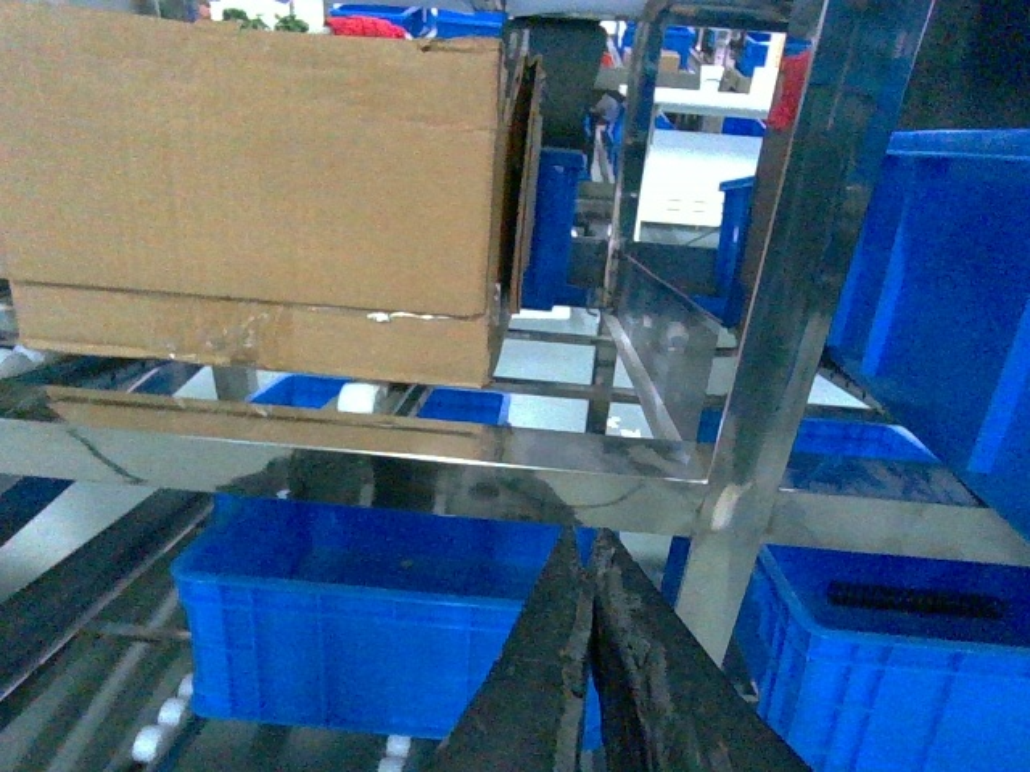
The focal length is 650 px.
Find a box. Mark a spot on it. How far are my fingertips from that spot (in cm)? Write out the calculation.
Where the fingertips would meet: at (584, 544), depth ≈ 10.1 cm
Box: at (301, 205), depth ≈ 36.8 cm
Ahead = object depth - fingertip depth = 36.8 - 10.1 = 26.7 cm
Right of the fingertips ≈ -13.8 cm
Down from the fingertips ≈ -13.4 cm
Total distance = √(ahead² + right² + down²) = √(26.7² + (-13.8)² + (-13.4)²) = 32.9 cm
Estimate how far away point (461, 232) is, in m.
0.369
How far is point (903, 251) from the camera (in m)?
0.413
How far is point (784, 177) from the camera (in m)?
0.265
